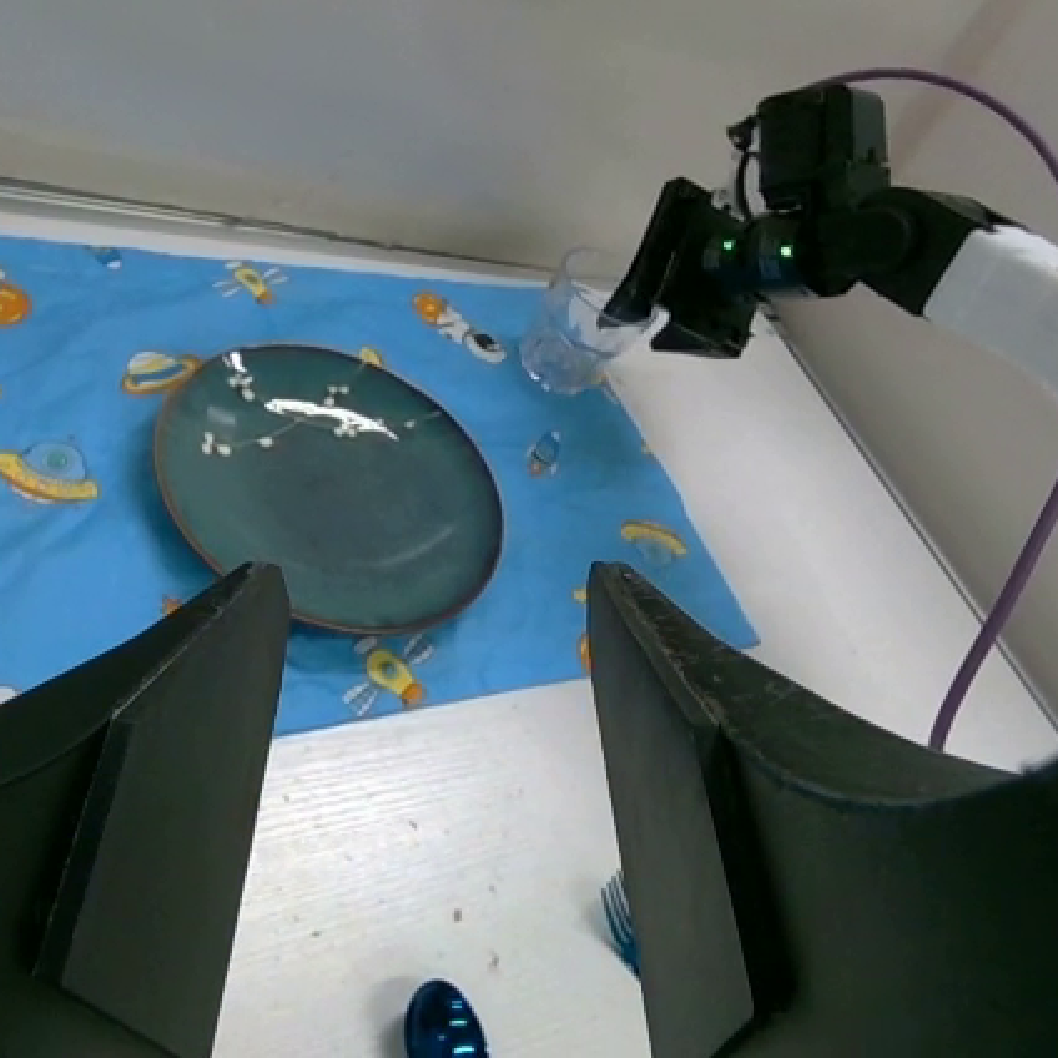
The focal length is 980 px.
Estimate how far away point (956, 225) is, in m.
0.50
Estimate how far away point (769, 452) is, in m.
0.85
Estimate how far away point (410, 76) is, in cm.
70.7
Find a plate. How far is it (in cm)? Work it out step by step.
Pixel: (303, 460)
Edge pixels: (170, 394), (487, 578)
Size in pixels = sqrt((487 - 170)**2 + (578 - 394)**2) = 367 px
Actual size ~ 21.3 cm
Depth = focal length * actual size / size in pixels = 980 * 21.3 / 367 = 56.9 cm
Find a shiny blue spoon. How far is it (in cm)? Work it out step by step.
Pixel: (442, 1021)
Edge pixels: (405, 1019), (477, 1019)
Size in pixels = 477 - 405 = 72 px
Actual size ~ 3.1 cm
Depth = focal length * actual size / size in pixels = 980 * 3.1 / 72 = 42.2 cm
